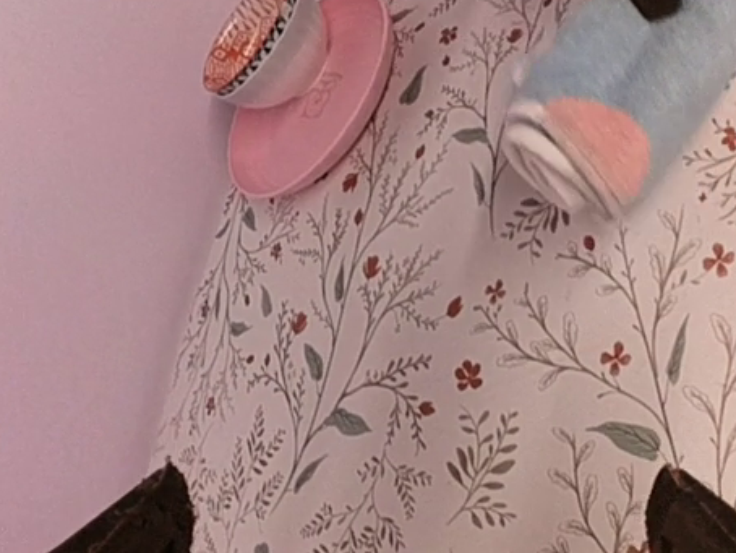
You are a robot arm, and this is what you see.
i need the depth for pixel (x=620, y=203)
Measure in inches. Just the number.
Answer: 7.1
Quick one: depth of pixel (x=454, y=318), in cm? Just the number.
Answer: 29.5
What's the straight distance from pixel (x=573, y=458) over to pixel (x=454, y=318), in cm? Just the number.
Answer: 10.0
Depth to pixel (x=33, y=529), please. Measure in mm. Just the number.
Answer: 448
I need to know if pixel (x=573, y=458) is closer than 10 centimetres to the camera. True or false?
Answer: false
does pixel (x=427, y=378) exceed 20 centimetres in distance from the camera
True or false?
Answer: true
